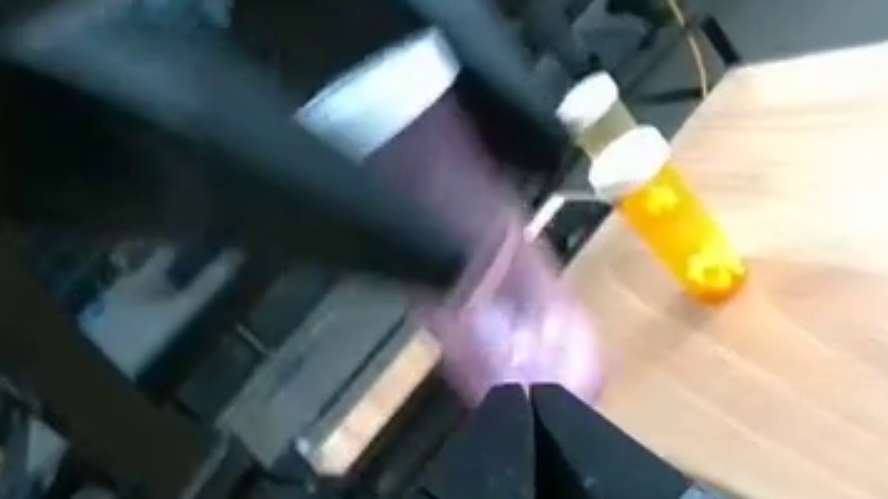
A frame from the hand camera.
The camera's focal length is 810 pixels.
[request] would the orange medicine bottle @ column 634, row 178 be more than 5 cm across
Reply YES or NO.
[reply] NO
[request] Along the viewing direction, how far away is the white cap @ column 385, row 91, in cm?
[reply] 12.7
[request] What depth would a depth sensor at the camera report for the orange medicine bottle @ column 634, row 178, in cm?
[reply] 26.1
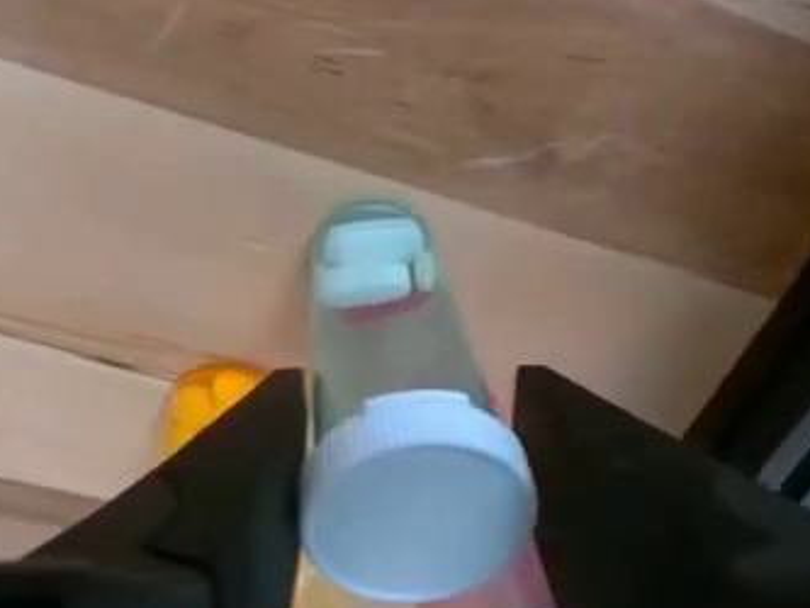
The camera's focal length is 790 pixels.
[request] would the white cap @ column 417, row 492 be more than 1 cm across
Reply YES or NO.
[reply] YES
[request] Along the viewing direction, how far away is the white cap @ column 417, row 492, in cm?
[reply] 8.2
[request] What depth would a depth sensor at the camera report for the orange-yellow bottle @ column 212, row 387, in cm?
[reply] 15.3
